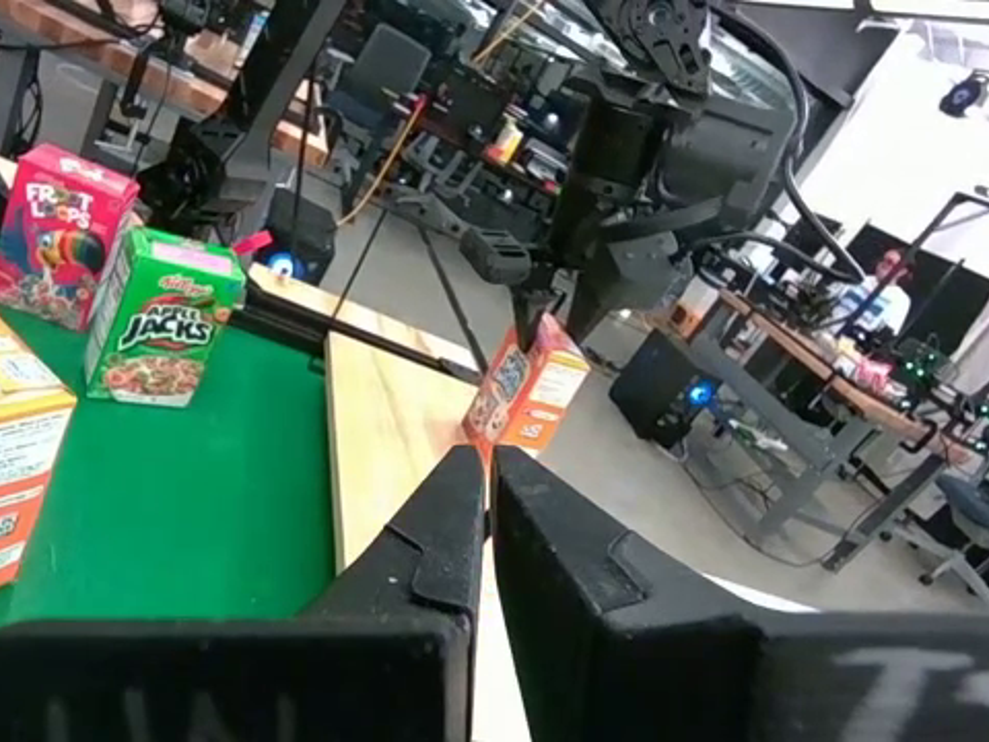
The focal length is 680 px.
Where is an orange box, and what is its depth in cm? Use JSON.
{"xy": [532, 382], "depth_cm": 54.4}
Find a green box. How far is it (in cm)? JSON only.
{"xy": [172, 291], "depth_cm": 44.8}
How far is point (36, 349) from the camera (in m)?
0.486
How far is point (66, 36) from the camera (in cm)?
158.0
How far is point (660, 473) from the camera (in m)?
3.137
